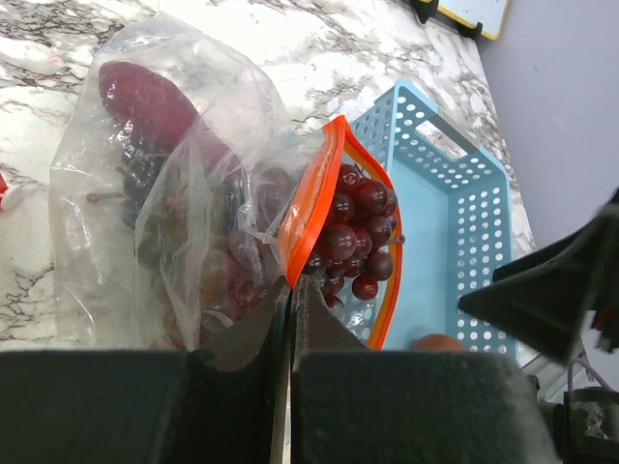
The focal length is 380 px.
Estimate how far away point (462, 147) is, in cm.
43.3
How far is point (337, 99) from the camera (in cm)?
43.1
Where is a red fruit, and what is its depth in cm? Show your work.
Pixel: (364, 285)
Opposite edges: (365, 273), (365, 300)
Size in pixels = 300 - 273 = 27 px
Actual size ≈ 1.7 cm
Depth = focal length × actual size / size in pixels = 380 × 1.7 / 27 = 23.9 cm
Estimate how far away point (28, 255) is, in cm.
22.1
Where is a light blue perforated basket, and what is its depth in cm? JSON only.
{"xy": [455, 198], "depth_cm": 50.7}
